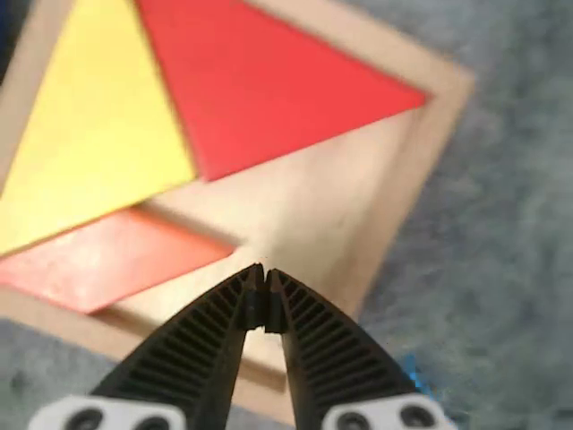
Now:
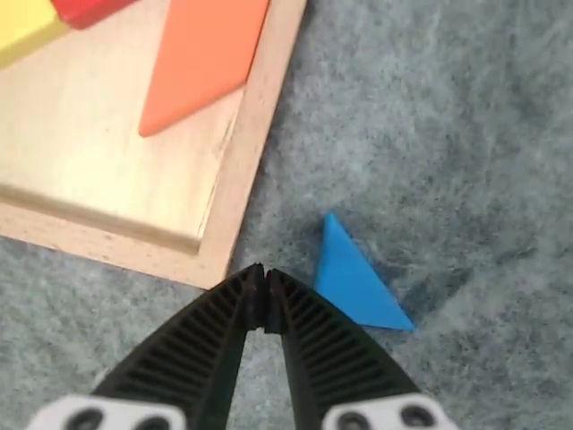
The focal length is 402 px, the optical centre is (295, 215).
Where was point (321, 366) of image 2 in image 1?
on the gripper
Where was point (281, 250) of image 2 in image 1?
hidden
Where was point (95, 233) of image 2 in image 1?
hidden
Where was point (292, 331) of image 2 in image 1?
on the gripper
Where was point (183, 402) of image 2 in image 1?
on the gripper
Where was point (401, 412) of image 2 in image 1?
on the gripper
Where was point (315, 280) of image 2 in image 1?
hidden
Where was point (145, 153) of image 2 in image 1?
hidden
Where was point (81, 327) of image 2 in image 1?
out of view
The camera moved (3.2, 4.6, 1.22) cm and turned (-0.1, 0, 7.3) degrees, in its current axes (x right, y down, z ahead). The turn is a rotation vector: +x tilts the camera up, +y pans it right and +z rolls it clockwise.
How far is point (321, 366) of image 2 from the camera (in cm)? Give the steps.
Match in image 1: it moves with the camera, so can't triangulate
Estimated depth ≈ 8.5 cm
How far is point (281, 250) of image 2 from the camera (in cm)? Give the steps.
Match in image 1: hidden, so can't triangulate
Estimated depth ≈ 13.3 cm
